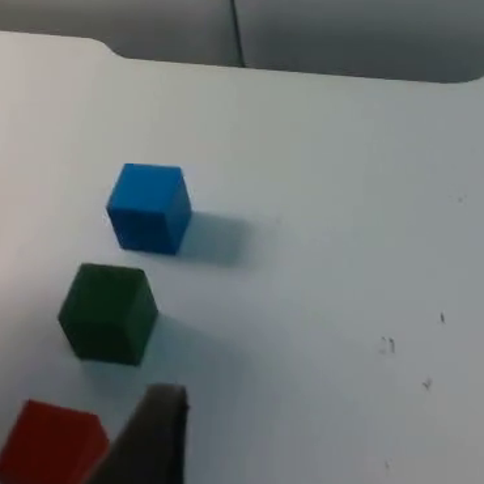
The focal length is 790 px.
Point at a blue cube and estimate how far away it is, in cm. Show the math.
Location: (148, 207)
Edges: (144, 252), (154, 165)
Size in pixels = √((154 - 144)² + (252 - 165)²) = 88 px
Actual size ≈ 7.2 cm
Distance = focal length · actual size / size in pixels = 790 · 7.2 / 88 = 64.6 cm
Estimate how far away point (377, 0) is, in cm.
78.5
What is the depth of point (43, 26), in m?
0.975
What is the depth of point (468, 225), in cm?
62.7
